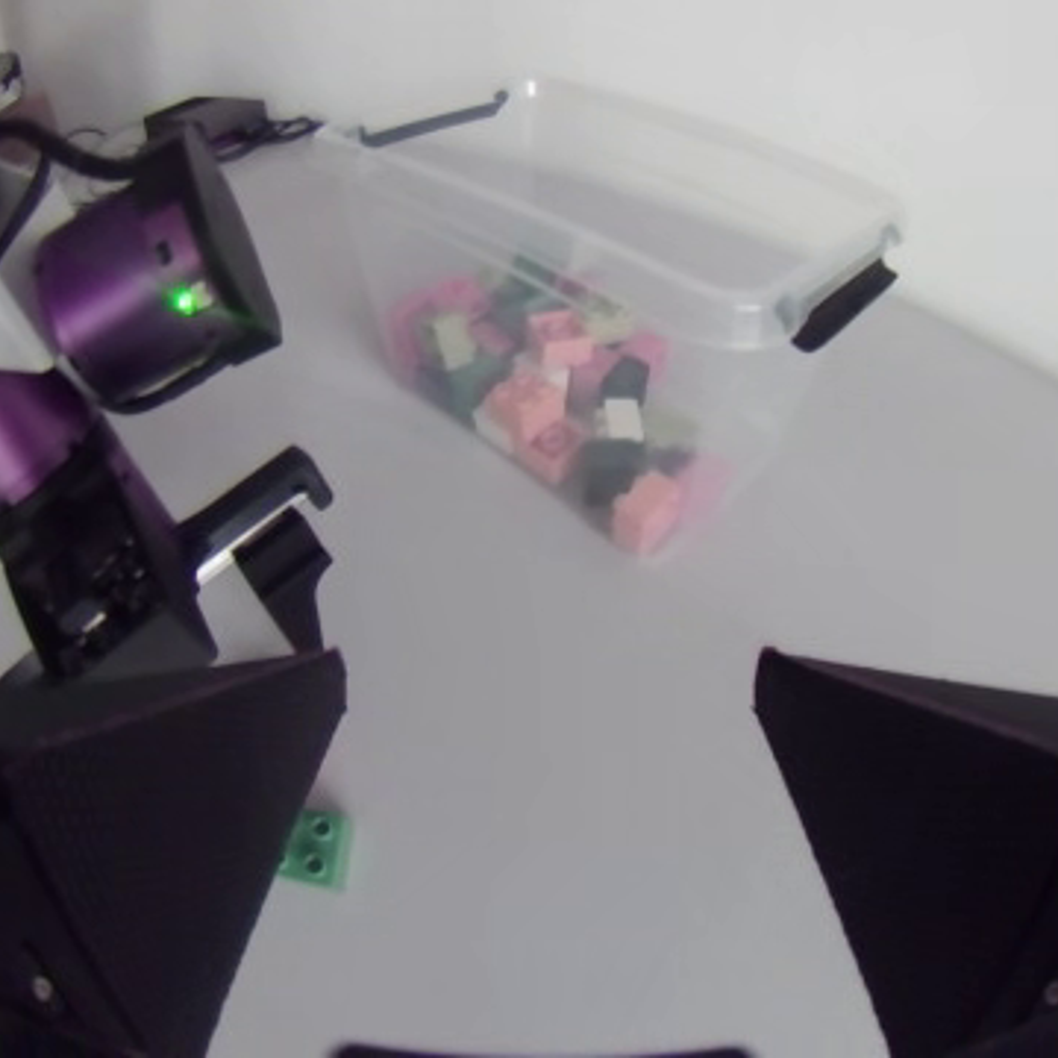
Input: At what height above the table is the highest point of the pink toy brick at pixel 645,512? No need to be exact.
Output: approximately 0.06 m
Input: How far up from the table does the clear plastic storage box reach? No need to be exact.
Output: approximately 0.18 m
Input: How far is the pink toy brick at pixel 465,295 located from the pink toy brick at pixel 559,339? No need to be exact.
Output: approximately 0.06 m
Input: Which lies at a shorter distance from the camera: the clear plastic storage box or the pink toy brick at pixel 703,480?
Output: the clear plastic storage box
